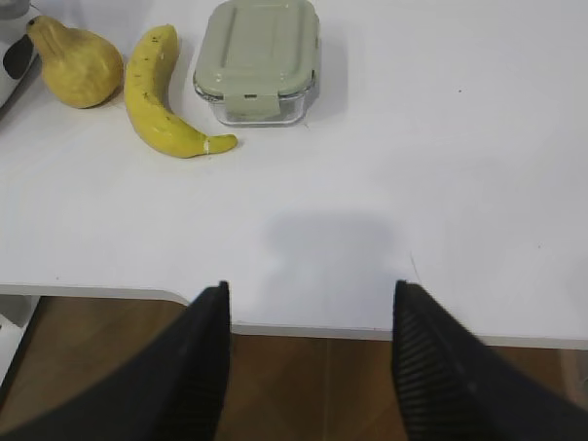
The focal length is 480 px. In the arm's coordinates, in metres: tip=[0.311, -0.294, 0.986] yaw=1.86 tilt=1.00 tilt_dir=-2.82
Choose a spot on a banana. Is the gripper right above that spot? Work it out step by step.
Banana: at (161, 96)
Going straight down, the gripper lands at: (319, 439)
Error right in the picture ≈ -0.140 m
Error up in the picture ≈ 0.296 m
Picture right, in the arm's axes = (cos(yaw), sin(yaw)) = (cos(1.86), sin(1.86)) = (-0.285, 0.958)
Picture up, in the arm's axes = (-sin(yaw), cos(yaw)) = (-0.958, -0.285)
Move = error right × picture right + error up × picture up = -0.140 × (-0.285, 0.958) + 0.296 × (-0.958, -0.285) = (-0.244, -0.218) m
Goal = tip + move = (0.311, -0.294) + (-0.244, -0.218) = (0.067, -0.512) m
Length of the move = √((-0.244)² + (-0.218)²) = 0.327 m
Lined up (within 0.02 m)? 0.327 ≥ 0.02, so no
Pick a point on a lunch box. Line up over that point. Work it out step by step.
Lunch box: at (259, 60)
Going straight down, the gripper lands at: (319, 439)
Error right in the picture ≈ -0.043 m
Error up in the picture ≈ 0.290 m
Picture right, in the arm's axes = (cos(yaw), sin(yaw)) = (cos(1.86), sin(1.86)) = (-0.285, 0.958)
Picture up, in the arm's axes = (-sin(yaw), cos(yaw)) = (-0.958, -0.285)
Move = error right × picture right + error up × picture up = -0.043 × (-0.285, 0.958) + 0.290 × (-0.958, -0.285) = (-0.266, -0.124) m
Goal = tip + move = (0.311, -0.294) + (-0.266, -0.124) = (0.045, -0.418) m
Length of the move = √((-0.266)² + (-0.124)²) = 0.293 m
Already lined up (within 0.02 m)? 0.293 ≥ 0.02, so no
